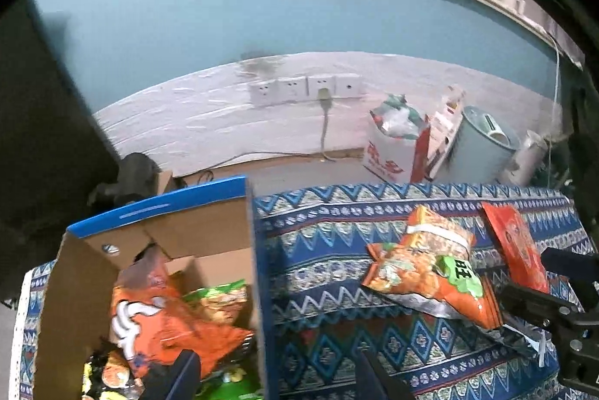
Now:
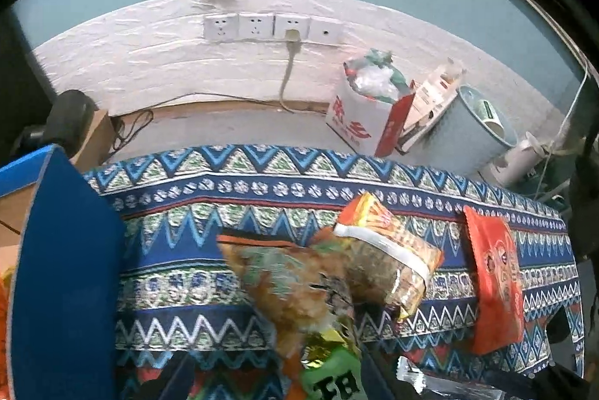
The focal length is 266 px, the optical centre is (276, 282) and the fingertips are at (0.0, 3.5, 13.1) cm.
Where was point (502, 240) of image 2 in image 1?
[513, 219]
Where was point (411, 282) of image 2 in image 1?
[459, 251]
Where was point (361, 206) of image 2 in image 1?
[419, 213]
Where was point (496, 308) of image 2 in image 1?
[520, 266]
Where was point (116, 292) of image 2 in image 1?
[268, 286]
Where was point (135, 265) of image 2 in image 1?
[282, 265]
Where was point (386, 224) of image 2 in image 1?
[437, 220]
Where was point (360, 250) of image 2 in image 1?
[426, 237]
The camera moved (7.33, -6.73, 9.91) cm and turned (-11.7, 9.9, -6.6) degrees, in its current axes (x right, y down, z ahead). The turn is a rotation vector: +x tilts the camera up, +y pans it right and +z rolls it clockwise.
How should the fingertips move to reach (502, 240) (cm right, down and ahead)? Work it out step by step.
In image 1: (513, 219)
Lens distortion: significant, but it mostly cancels in the depth
Without the rotation = (513, 219) rotated by (11.7, -9.9, 6.6) degrees = (459, 194)
Parallax in y = 194 - 240 = -46 px
Pixels from centre = 194 - 282 = -88 px
Depth = (focal length * move down - pixels from centre * move ahead) / parallax = (266 * (-6.73) - (-88) * 9.91) / (-46) = (-1790.18 - (-872.08)) / (-46) = -918.1 / (-46) = 20.0 cm
Right of the camera ~ 23.7 cm
Down from the camera ~ -4.5 cm
From the fingertips = (right, down, depth) - fingertips = (23.7, -4.5, 20.0) - (0.0, 3.5, 13.1) = (23.7, -8.0, 6.9) cm
Between the fingers? no
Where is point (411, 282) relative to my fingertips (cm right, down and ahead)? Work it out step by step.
In image 1: (459, 251)
Lens distortion: significant, but it mostly cancels in the depth
Without the rotation = (459, 251) rotated by (11.7, -9.9, 6.6) degrees = (408, 218)
Parallax in y = 218 - 282 = -64 px
Pixels from centre = 218 - 282 = -64 px
Depth = (focal length * move down - pixels from centre * move ahead) / parallax = (266 * (-6.73) - (-64) * 9.91) / (-64) = (-1790.18 - (-634.24)) / (-64) = -1155.94 / (-64) = 18.1 cm
Right of the camera ~ 10.2 cm
Down from the camera ~ 0.0 cm
From the fingertips = (right, down, depth) - fingertips = (10.2, 0.0, 18.1) - (0.0, 3.5, 13.1) = (10.2, -3.5, 5.0) cm
Between the fingers? no
